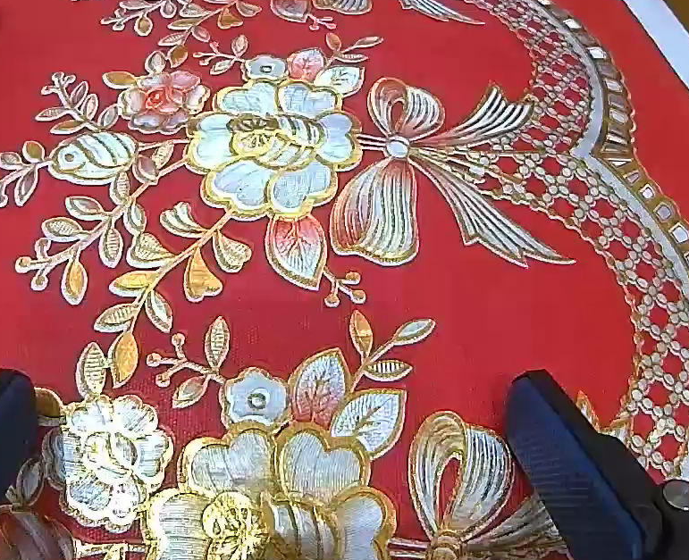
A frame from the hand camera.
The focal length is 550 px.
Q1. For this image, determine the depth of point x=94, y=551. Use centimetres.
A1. About 9.4 centimetres.

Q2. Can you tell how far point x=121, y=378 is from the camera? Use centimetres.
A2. About 11.4 centimetres.

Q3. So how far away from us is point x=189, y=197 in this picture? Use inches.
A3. About 5.5 inches.

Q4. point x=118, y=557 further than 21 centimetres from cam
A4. Nope.

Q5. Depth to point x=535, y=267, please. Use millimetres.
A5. About 141 millimetres.

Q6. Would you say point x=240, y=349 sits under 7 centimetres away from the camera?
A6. Nope.

